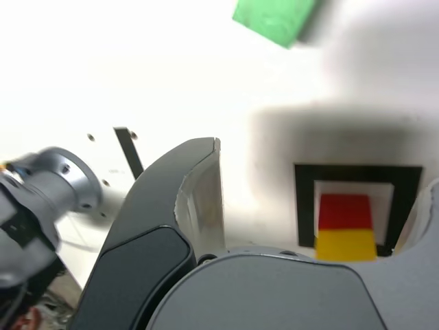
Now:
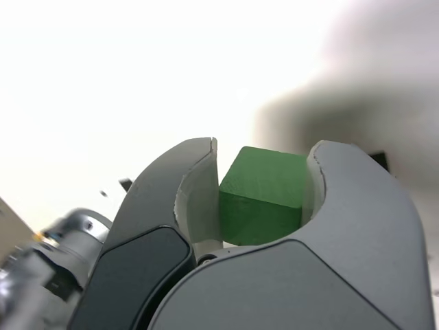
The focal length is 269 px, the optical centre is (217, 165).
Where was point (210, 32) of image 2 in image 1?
out of view
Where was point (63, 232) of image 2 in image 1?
[32, 169]
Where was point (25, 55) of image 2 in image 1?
out of view
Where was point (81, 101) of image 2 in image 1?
[93, 20]
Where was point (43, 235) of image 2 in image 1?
[5, 167]
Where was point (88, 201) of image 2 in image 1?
[69, 143]
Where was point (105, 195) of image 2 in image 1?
[93, 139]
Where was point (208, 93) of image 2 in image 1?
[255, 51]
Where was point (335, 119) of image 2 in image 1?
[387, 118]
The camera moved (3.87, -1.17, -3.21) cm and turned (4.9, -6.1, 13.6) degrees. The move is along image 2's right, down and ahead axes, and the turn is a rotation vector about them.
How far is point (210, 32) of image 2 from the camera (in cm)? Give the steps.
In image 1: out of view, so can't triangulate
Depth ≈ 21.0 cm
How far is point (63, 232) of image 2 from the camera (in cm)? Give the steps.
In image 1: (32, 169)
Lens distortion: small
With the camera's turn undone = (32, 169) rotated by (-4.9, 6.1, -13.6) degrees = (78, 229)
Shift in x = 78 - 63 = 15 px
Pixels from centre = 78 - 217 = -139 px
Depth = (focal length × move right - pixels from centre × move ahead) / shift = (269 × 3.87 - (-139) × (-3.21)) / 15 = (1041.03 - 446.19) / 15 = 594.84 / 15 = 39.7 cm
